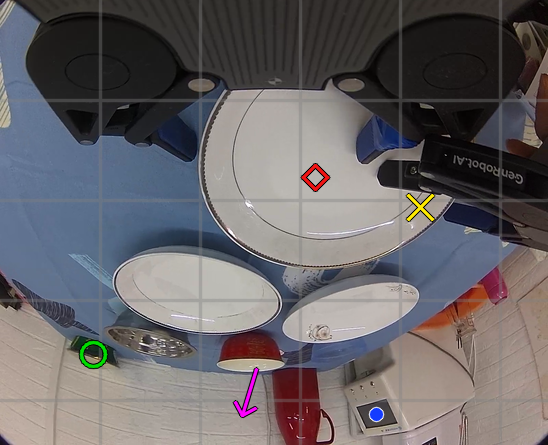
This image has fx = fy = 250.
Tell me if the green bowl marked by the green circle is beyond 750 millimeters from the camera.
Nope.

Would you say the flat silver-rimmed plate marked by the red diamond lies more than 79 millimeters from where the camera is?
Yep.

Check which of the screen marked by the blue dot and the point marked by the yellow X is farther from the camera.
The screen marked by the blue dot.

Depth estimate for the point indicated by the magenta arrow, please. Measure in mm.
~608 millimeters.

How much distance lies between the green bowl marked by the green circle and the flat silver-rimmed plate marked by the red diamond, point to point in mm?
~657 millimeters.

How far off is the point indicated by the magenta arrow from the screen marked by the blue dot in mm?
~411 millimeters.

